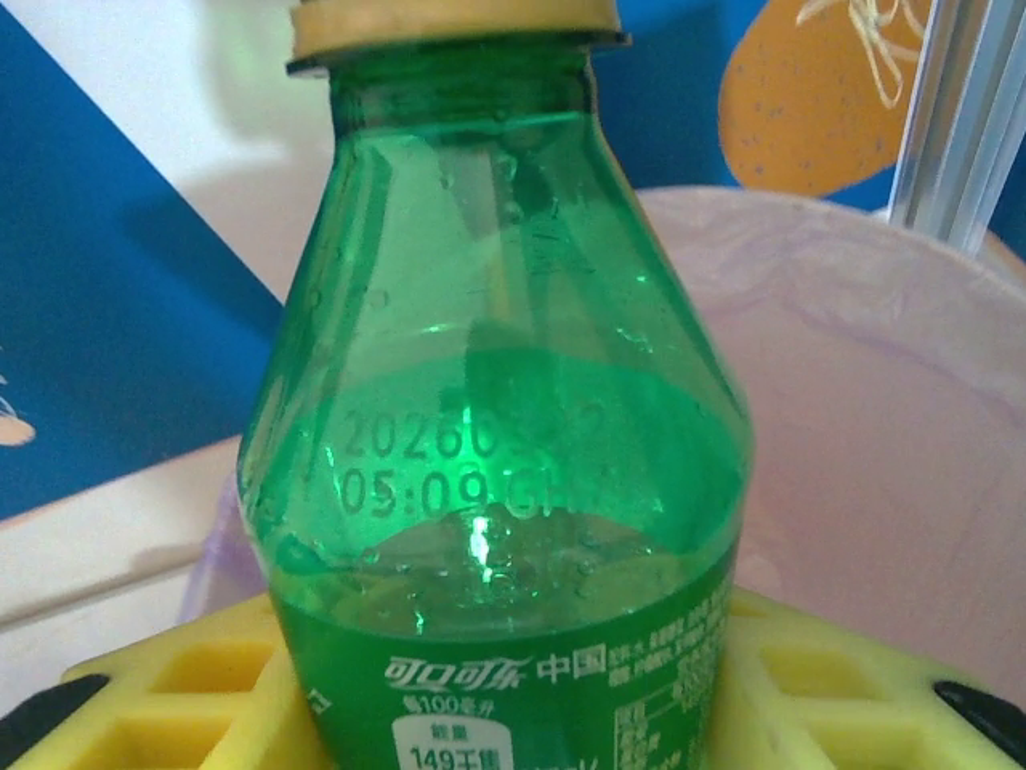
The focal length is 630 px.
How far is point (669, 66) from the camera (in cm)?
30.2
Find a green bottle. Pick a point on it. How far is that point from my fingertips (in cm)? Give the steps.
Where the fingertips would meet: at (518, 610), depth: about 9.4 cm
Green bottle: at (497, 457), depth: about 5.4 cm
Ahead = object depth - fingertip depth = 5.4 - 9.4 = -4.0 cm
Right of the fingertips: about -0.2 cm
Down from the fingertips: about -2.7 cm
Distance = sqrt(ahead^2 + right^2 + down^2) = sqrt((-4.0)^2 + (-0.2)^2 + (-2.7)^2) = 4.8 cm
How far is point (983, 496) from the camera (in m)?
0.20
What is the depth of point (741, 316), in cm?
24.7
